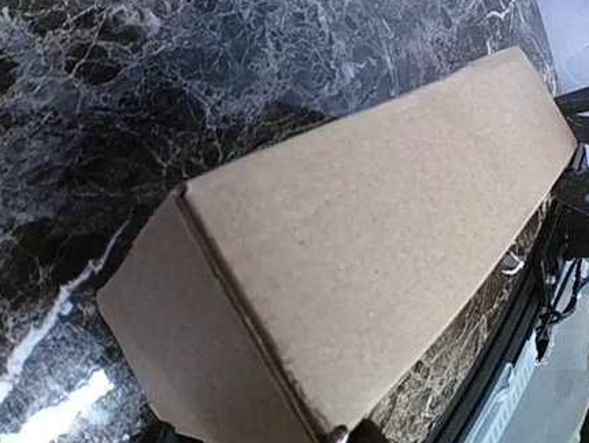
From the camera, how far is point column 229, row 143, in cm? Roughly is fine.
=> Estimated at 18 cm.
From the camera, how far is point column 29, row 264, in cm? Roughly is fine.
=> Estimated at 13 cm.
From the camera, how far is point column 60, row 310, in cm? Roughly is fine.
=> Estimated at 14 cm.
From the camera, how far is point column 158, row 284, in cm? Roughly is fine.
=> Estimated at 9 cm.
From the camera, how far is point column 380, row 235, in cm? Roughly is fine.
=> Estimated at 9 cm.
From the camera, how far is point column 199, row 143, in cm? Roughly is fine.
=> Estimated at 17 cm.
